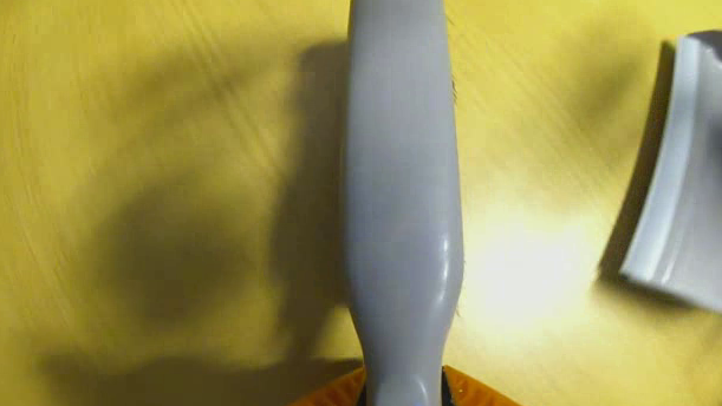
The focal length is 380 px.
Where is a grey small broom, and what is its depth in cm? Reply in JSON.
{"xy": [401, 171], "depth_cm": 9.8}
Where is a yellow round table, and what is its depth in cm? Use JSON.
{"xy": [127, 159], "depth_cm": 12.8}
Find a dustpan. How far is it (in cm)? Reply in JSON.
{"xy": [711, 207], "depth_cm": 17.4}
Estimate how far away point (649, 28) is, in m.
0.19
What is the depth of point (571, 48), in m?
0.17
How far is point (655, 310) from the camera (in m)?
0.16
